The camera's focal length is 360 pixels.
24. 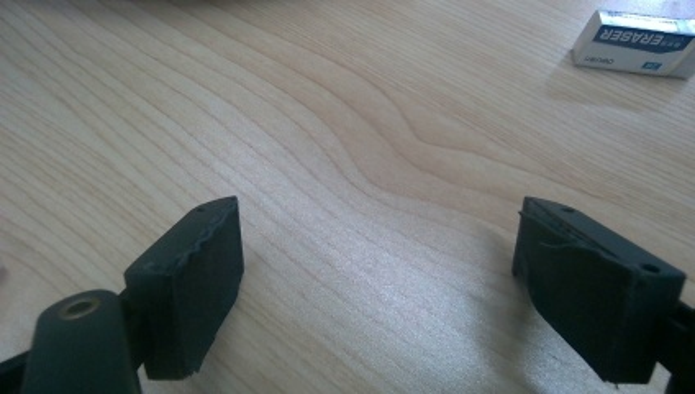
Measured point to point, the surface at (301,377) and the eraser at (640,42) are 6.3 in apart.
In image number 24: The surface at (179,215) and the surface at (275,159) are 1.4 in apart.
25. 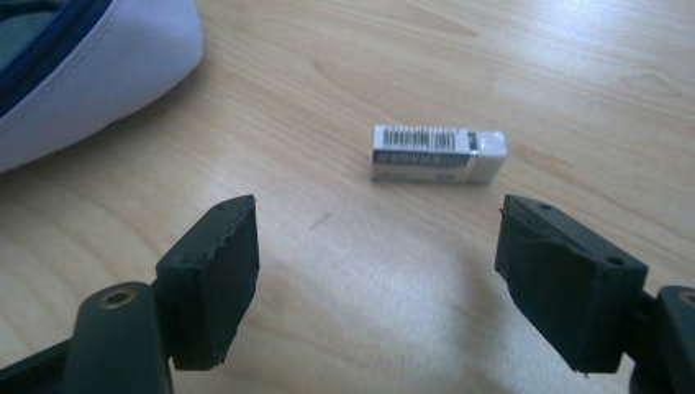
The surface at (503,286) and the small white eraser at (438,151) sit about 1.8 in from each other.
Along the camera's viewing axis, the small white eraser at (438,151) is 4.4 in out.
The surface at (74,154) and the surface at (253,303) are 3.8 in apart.
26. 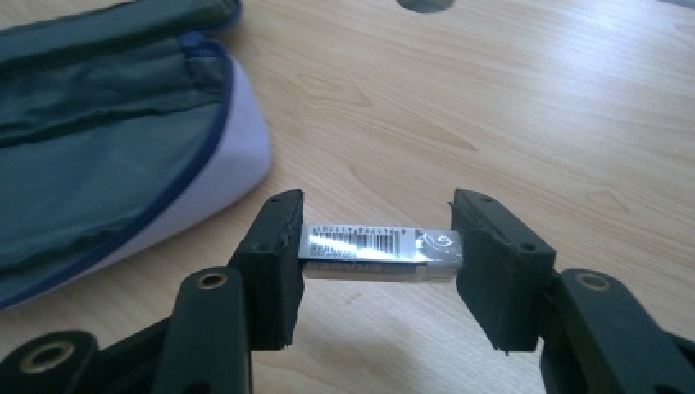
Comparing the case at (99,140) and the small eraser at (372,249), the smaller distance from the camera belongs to the small eraser.
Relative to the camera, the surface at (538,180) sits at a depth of 7.9 in.
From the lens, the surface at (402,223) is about 7.4 in away.
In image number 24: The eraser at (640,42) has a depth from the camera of 5.1 in.
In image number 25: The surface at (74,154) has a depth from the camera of 5.5 in.
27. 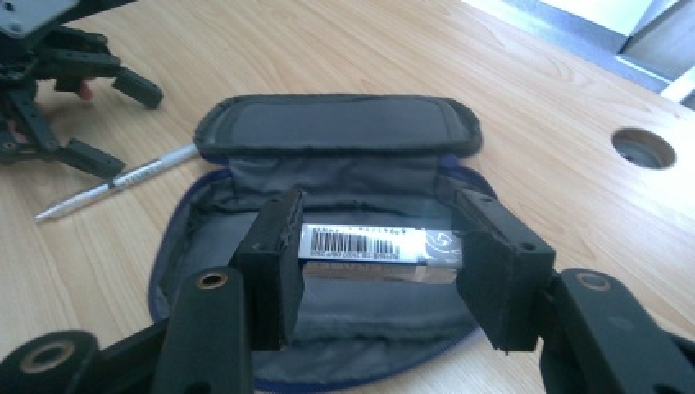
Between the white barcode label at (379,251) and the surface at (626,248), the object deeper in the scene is the surface at (626,248).
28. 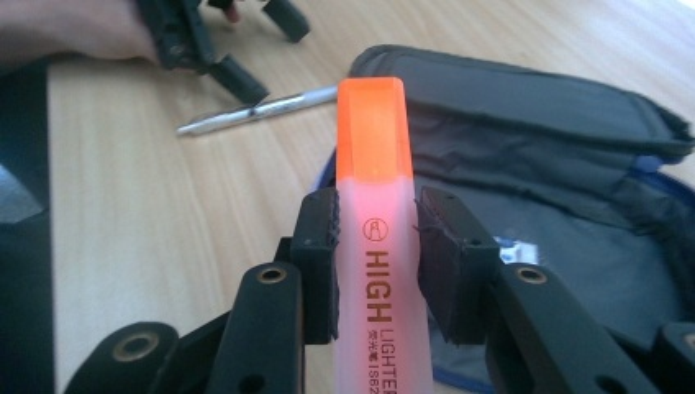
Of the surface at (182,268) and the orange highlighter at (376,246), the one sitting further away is the surface at (182,268).
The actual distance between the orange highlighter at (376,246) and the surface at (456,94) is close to 7.2 in.
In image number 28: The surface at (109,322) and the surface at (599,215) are 11.5 in apart.
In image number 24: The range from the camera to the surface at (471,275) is 4.0 in.
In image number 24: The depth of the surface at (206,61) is 5.7 in.
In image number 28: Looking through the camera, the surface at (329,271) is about 2.9 in away.
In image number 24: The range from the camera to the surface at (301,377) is 3.5 in.
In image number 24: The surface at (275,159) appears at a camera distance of 4.8 in.
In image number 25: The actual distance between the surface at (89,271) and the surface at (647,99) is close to 8.5 in.
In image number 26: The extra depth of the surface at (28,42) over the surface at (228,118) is 2.6 in.
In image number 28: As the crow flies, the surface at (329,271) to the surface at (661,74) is 15.0 in.
